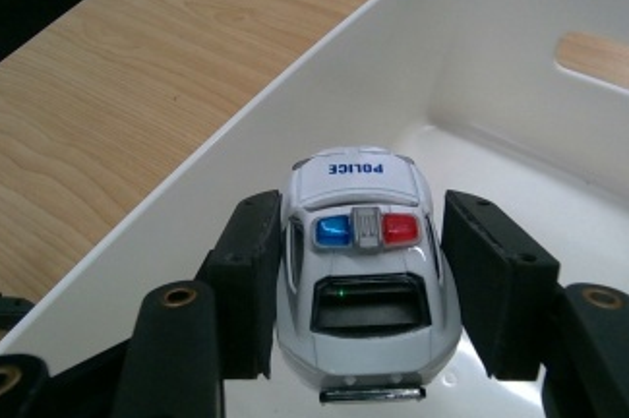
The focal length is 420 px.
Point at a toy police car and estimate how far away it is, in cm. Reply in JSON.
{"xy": [362, 260], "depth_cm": 7.9}
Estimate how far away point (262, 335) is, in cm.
7.4
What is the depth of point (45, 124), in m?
0.30
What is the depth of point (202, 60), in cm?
31.3
